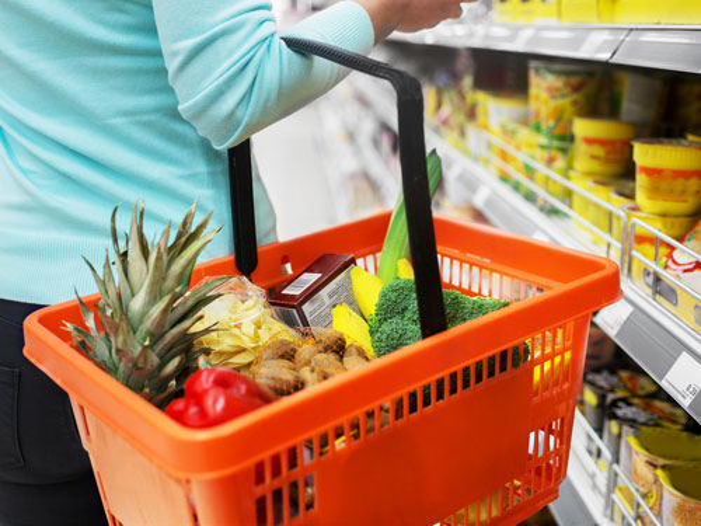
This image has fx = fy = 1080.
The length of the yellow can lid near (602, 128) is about 9.1 cm.
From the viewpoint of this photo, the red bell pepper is 92.7 cm away.
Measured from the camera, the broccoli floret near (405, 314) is 110.4 cm away.
